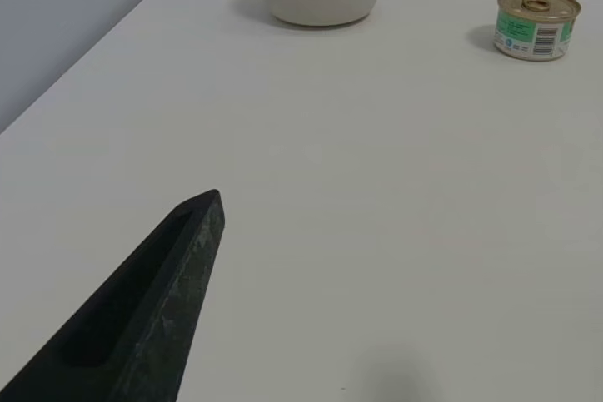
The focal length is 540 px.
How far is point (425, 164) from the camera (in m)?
0.317
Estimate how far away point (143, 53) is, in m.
0.437
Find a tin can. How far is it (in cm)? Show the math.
Location: (536, 12)
Opposite edges: (497, 21), (572, 28)
Apparent span = sqrt((572 - 497)^2 + (28 - 21)^2) = 75 px
True span: about 5.8 cm
Depth = focal length * true span / apparent span = 540 * 5.8 / 75 = 41.8 cm
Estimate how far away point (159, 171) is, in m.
0.310
